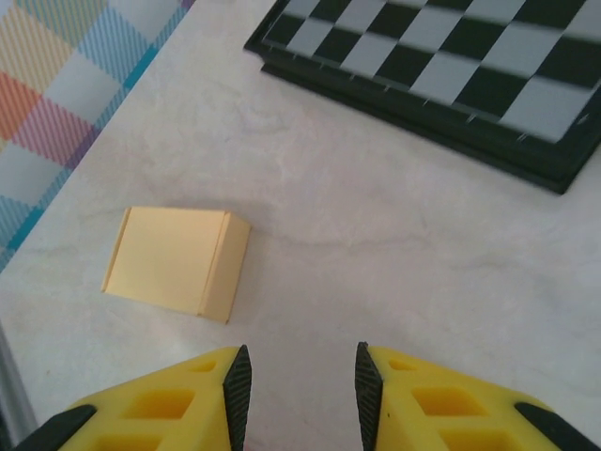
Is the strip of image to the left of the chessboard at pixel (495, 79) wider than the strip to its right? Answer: yes
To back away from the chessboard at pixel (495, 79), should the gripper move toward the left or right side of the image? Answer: left
